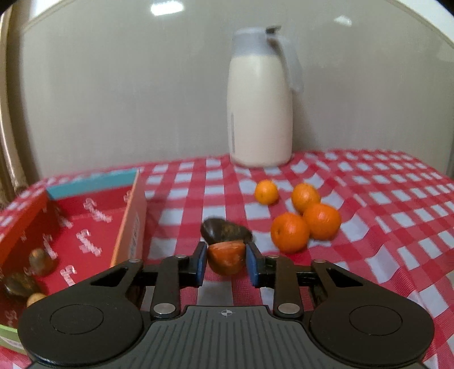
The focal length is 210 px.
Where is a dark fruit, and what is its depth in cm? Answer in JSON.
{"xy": [225, 231], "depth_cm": 19.6}
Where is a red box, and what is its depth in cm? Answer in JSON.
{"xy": [128, 224], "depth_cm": 17.9}
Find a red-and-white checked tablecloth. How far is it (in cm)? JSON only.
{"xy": [383, 204], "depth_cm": 25.6}
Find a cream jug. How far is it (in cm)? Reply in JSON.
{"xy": [259, 113], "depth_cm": 34.5}
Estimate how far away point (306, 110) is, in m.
0.47
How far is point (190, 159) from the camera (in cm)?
46.4
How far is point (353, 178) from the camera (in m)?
0.34
